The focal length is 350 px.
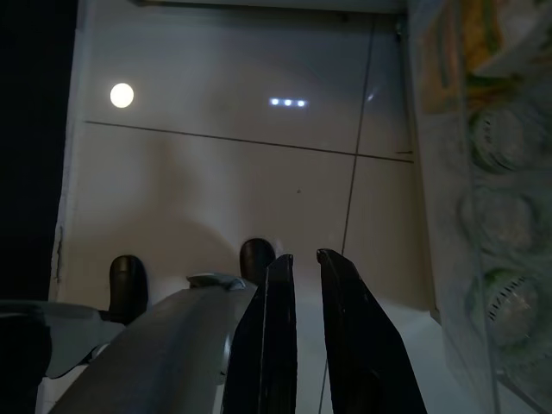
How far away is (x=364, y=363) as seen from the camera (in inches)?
2.61

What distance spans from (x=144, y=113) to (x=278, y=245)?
0.35 metres

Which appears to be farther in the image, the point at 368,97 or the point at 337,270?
the point at 368,97

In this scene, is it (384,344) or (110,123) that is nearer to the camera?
(384,344)

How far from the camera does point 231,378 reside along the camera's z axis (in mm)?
65

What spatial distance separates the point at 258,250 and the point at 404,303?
0.27 meters

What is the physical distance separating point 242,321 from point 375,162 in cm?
58.5

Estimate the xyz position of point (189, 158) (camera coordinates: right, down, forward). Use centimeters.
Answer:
(-16.3, -8.1, 64.9)

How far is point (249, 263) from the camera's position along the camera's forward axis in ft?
2.04

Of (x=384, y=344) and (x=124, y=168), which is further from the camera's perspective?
(x=124, y=168)

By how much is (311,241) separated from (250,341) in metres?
0.57

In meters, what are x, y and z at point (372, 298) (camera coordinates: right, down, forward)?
(0.022, 0.023, 0.082)

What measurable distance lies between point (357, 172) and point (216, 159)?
0.26m

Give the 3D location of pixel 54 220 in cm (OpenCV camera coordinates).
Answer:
(-42.6, 3.6, 66.4)

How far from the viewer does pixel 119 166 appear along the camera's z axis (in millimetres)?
655

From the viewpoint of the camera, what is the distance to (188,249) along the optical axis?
64.6 centimetres

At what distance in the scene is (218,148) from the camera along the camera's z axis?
645 millimetres

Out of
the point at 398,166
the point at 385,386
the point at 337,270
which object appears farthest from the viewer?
the point at 398,166

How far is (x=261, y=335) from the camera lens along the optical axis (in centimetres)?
7.0

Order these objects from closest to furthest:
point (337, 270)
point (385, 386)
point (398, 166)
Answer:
point (385, 386)
point (337, 270)
point (398, 166)

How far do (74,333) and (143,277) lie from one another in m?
0.20

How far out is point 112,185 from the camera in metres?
0.65

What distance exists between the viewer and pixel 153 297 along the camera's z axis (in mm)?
650
